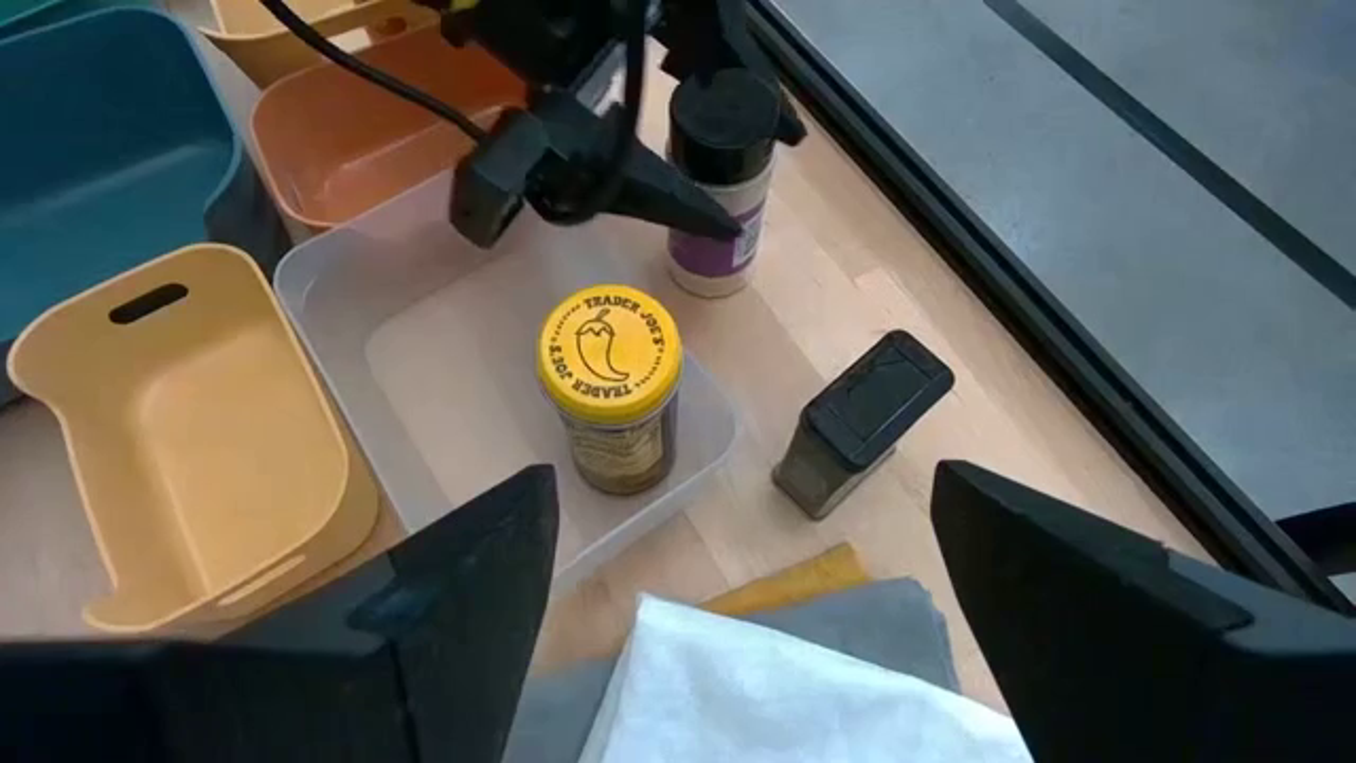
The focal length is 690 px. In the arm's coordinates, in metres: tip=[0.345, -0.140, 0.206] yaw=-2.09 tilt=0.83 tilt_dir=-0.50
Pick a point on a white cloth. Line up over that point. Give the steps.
White cloth: at (727, 691)
Spot straight below the gripper: (709, 640)
Error right in the picture ≈ 0.007 m
Error up in the picture ≈ -0.018 m
Picture right, in the arm's axes = (cos(yaw), sin(yaw)) = (cos(-2.09), sin(-2.09)) = (-0.496, -0.868)
Picture up, in the arm's axes = (-sin(yaw), cos(yaw)) = (0.868, -0.496)
Move = error right × picture right + error up × picture up = 0.007 × (-0.496, -0.868) + (-0.018) × (0.868, -0.496) = (-0.019, 0.003) m
New position = tip + move = (0.345, -0.140) + (-0.019, 0.003) = (0.326, -0.137) m
Distance to move = √((-0.019)² + 0.003²) = 0.019 m
Lined up before moving (within 0.02 m)? 0.019 < 0.02, so yes
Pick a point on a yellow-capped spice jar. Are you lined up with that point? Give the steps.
Yellow-capped spice jar: at (609, 348)
Spot straight below the gripper: (709, 640)
Error right in the picture ≈ -0.035 m
Error up in the picture ≈ 0.083 m
Picture right, in the arm's axes = (cos(yaw), sin(yaw)) = (cos(-2.09), sin(-2.09)) = (-0.496, -0.868)
Picture up, in the arm's axes = (-sin(yaw), cos(yaw)) = (0.868, -0.496)
Move = error right × picture right + error up × picture up = -0.035 × (-0.496, -0.868) + 0.083 × (0.868, -0.496) = (0.089, -0.011) m
New position = tip + move = (0.345, -0.140) + (0.089, -0.011) = (0.434, -0.151) m
Distance to move = √(0.089² + (-0.011)²) = 0.090 m
Lined up (within 0.02 m)? 0.090 ≥ 0.02, so no
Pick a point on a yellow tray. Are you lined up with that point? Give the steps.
Yellow tray: at (223, 477)
Spot straight below the gripper: (709, 640)
Error right in the picture ≈ -0.228 m
Error up in the picture ≈ 0.074 m
Picture right, in the arm's axes = (cos(yaw), sin(yaw)) = (cos(-2.09), sin(-2.09)) = (-0.496, -0.868)
Picture up, in the arm's axes = (-sin(yaw), cos(yaw)) = (0.868, -0.496)
Move = error right × picture right + error up × picture up = -0.228 × (-0.496, -0.868) + 0.074 × (0.868, -0.496) = (0.177, 0.161) m
New position = tip + move = (0.345, -0.140) + (0.177, 0.161) = (0.522, 0.021) m
Distance to move = √(0.177² + 0.161²) = 0.239 m
Lined up (within 0.02 m)? 0.239 ≥ 0.02, so no
